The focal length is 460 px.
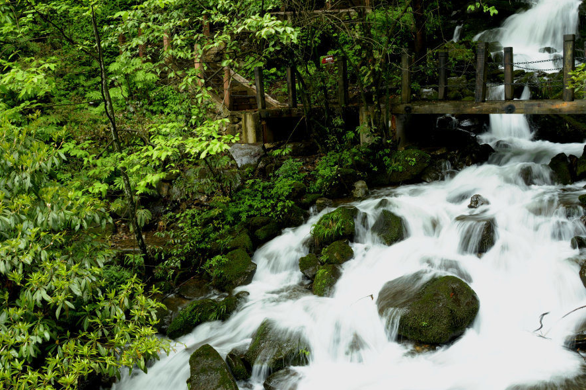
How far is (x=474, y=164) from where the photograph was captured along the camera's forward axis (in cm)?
1056

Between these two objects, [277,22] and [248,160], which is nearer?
[277,22]

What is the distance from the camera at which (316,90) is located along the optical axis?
35.7ft

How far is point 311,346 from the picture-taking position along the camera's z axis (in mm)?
6412

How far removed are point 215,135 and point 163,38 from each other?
3552mm

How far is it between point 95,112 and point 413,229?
782 cm

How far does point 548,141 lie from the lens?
11.2 metres

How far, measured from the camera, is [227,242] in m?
8.64

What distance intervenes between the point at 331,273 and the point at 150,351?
3.34 m

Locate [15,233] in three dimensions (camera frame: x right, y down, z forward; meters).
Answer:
(-2.99, 0.42, 5.07)

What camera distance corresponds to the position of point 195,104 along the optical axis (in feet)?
27.9

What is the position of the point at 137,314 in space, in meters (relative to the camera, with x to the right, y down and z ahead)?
(-1.81, 1.39, 5.44)

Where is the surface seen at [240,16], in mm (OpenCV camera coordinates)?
(-950, -3246, 8448)

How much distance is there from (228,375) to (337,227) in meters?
3.59

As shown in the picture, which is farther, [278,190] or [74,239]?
[278,190]

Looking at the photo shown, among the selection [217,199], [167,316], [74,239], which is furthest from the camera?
[217,199]

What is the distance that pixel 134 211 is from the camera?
7.42 m

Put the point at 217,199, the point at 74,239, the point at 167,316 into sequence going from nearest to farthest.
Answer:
the point at 74,239, the point at 167,316, the point at 217,199

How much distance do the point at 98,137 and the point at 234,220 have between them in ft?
13.0

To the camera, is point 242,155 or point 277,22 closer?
point 277,22

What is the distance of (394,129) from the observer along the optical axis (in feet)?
35.8

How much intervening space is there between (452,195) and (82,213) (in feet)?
23.1

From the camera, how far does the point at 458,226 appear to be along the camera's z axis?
828 cm
